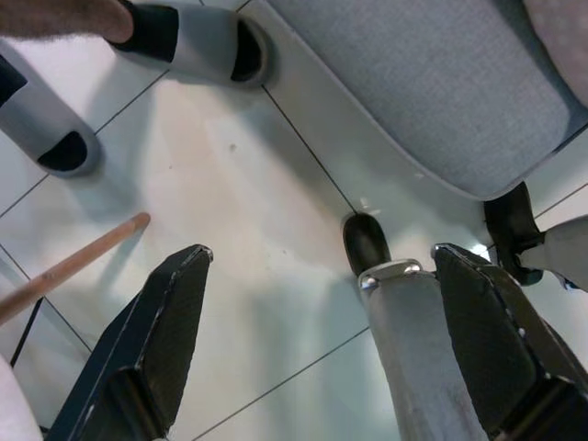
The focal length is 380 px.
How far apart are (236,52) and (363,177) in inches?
10.79

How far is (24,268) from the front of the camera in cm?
64.9

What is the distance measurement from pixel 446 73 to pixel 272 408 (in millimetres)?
635

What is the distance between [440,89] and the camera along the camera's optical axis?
24.7cm

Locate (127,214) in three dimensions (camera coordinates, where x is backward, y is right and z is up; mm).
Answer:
(-627, -284, 8)

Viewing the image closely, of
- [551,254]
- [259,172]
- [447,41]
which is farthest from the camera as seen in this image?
[259,172]

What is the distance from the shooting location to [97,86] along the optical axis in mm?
603

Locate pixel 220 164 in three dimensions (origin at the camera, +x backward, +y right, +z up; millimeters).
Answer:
(-615, -126, 90)

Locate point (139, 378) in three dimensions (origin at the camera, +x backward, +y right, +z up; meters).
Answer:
(-0.065, -0.028, -0.028)

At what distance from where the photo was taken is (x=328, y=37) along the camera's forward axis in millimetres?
267

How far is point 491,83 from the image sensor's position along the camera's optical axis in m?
0.234

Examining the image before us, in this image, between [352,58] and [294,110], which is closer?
[352,58]

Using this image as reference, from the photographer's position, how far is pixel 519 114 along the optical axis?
237mm

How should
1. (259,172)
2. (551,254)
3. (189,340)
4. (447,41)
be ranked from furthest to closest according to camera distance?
1. (259,172)
2. (551,254)
3. (447,41)
4. (189,340)

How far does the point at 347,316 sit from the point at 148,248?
14.20 inches

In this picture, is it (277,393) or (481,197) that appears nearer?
(481,197)

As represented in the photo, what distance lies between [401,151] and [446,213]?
37.4 cm

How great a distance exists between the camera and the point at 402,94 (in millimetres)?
258

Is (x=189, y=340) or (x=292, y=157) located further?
(x=292, y=157)

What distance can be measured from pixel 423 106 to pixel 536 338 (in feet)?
0.708

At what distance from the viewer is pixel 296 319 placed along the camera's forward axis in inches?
25.57

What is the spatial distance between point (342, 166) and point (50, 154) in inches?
18.01

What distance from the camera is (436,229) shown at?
621mm
